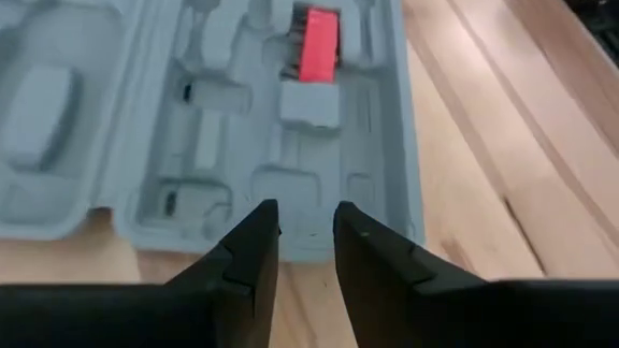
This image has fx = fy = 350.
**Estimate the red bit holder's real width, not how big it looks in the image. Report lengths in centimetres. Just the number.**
1.7

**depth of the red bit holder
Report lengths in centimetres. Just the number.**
18.2

